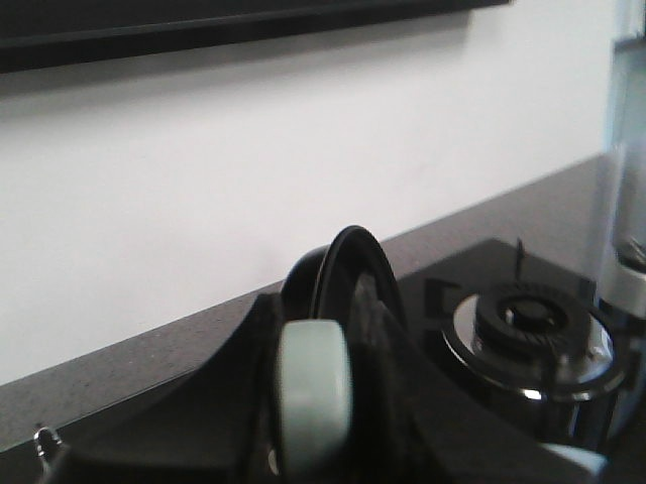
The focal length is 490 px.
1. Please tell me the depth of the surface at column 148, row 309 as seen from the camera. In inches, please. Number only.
22.6
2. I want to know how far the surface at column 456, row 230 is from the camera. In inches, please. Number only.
30.5
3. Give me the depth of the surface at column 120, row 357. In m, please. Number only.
0.544
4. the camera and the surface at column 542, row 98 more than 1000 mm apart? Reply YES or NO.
NO
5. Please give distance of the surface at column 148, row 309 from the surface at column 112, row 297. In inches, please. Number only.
1.7
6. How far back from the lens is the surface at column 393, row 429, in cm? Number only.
7.4
